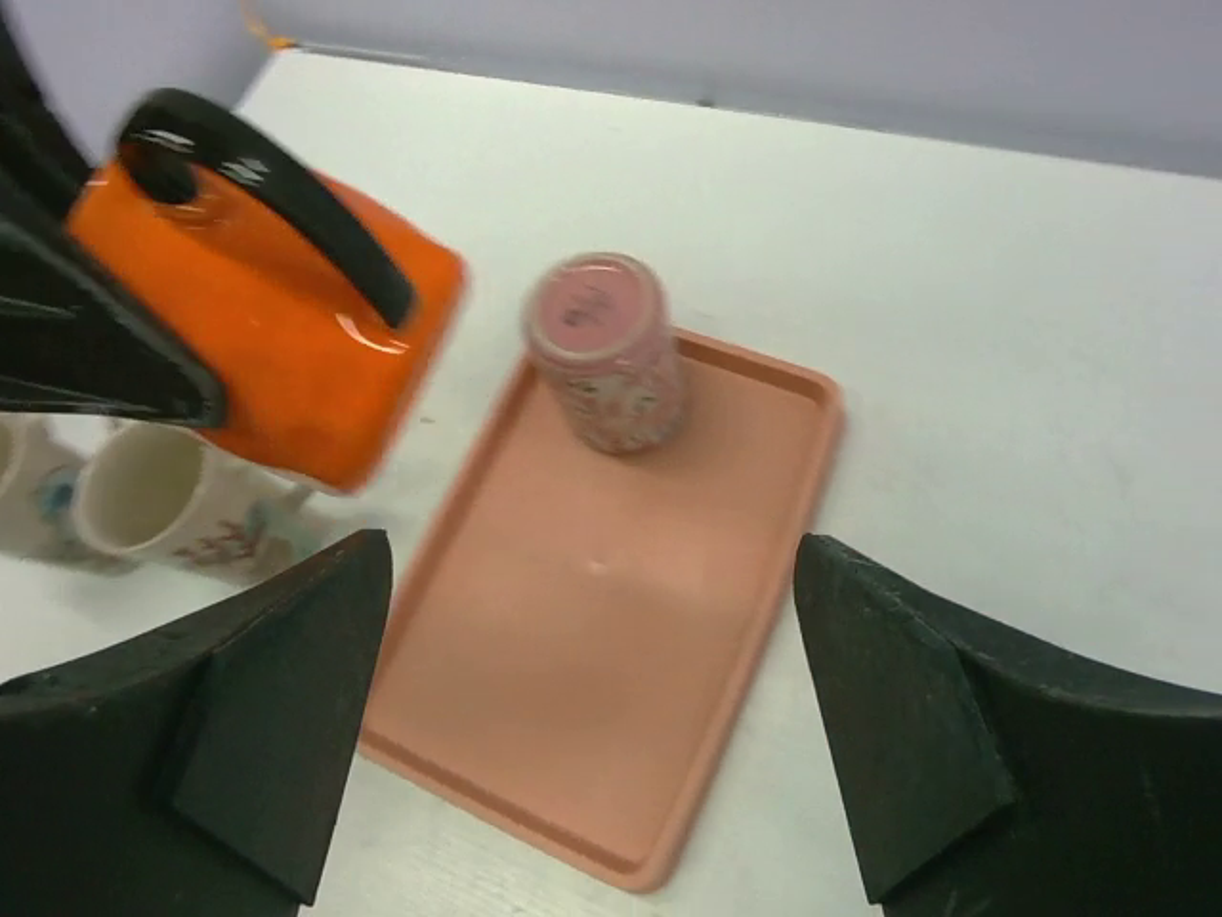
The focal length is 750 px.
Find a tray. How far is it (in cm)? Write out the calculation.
Position in the image: (587, 602)
Edges: (438, 518), (763, 648)
Size in the image = sqrt((763 - 438)**2 + (648 - 518)**2) = 350 px
Real size ~ 23.2 cm
Distance from the camera = focal length * real size / size in the image = 750 * 23.2 / 350 = 49.7 cm
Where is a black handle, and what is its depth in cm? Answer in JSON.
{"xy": [176, 128], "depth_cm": 15.1}
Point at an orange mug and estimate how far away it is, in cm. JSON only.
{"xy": [302, 291], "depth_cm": 18.0}
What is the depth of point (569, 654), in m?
0.480
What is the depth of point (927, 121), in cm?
59.9
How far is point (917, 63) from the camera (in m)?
0.558
